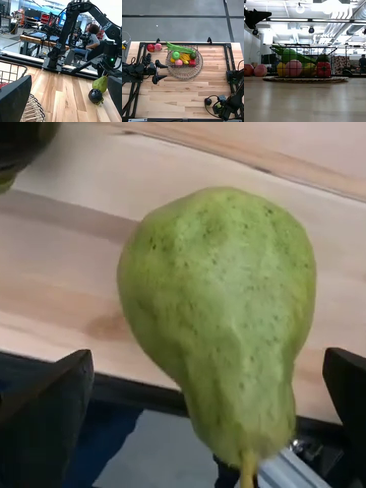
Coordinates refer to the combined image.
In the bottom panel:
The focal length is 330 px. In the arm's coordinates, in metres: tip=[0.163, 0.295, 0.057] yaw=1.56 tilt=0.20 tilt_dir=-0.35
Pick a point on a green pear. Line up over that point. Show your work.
Green pear: pixel (221, 320)
Spot straight below the gripper: (214, 360)
Error right in the picture ~ 0.001 m
Error up in the picture ~ 0.019 m
Picture right, in the arm's axes = (cos(yaw), sin(yaw)) = (cos(1.56), sin(1.56)) = (0.011, 1.000)
Picture up, in the arm's axes = (-sin(yaw), cos(yaw)) = (-1.000, 0.011)
Move = error right * picture right + error up * picture up = 0.001 * (0.011, 1.000) + 0.019 * (-1.000, 0.011) = (-0.019, 0.001) m
New position = tip + move = (0.163, 0.295) + (-0.019, 0.001) = (0.144, 0.296) m
Distance to move = sqrt((-0.019)**2 + 0.001**2) = 0.019 m
Lined up to begin with (within 0.02 m)? 0.019 < 0.02, so yes
